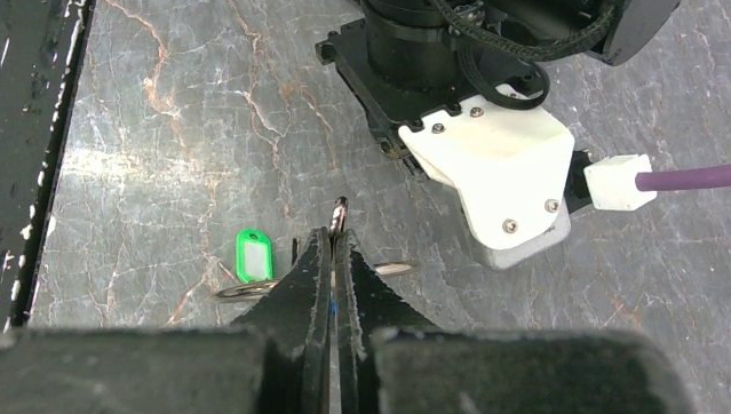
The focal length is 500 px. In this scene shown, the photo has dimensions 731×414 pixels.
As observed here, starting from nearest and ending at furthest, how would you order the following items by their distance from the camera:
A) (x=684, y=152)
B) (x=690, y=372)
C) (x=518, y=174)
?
(x=518, y=174) → (x=690, y=372) → (x=684, y=152)

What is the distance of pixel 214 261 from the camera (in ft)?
1.00

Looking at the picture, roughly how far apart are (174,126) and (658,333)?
37.7 cm

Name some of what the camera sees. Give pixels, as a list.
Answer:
- keyring [240,291]

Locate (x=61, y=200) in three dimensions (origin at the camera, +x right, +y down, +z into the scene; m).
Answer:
(-0.185, -0.004, 0.289)

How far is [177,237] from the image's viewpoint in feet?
0.99

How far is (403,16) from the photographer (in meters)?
0.20

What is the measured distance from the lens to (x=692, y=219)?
41.3 cm

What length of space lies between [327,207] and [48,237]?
0.559 ft

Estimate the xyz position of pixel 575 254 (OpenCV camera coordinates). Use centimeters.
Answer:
(15.5, 3.5, 37.6)

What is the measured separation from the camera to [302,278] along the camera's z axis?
0.337 ft

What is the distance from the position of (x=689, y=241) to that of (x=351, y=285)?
402 millimetres

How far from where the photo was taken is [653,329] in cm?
37.8

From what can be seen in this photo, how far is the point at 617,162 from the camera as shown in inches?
7.68

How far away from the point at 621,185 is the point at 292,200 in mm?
199

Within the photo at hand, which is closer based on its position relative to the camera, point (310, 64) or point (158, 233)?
point (158, 233)

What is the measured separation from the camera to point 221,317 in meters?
0.30

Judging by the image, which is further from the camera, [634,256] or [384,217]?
[634,256]
